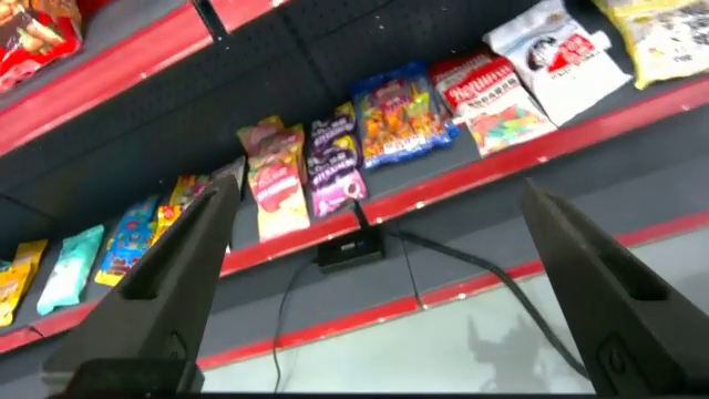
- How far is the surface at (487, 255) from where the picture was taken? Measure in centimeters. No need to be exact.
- 94cm
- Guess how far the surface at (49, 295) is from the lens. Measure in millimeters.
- 859mm
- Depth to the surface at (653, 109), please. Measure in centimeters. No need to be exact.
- 57cm
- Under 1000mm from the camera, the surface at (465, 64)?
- yes
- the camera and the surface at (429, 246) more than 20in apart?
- yes
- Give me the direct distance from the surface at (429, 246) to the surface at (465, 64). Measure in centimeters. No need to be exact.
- 47cm
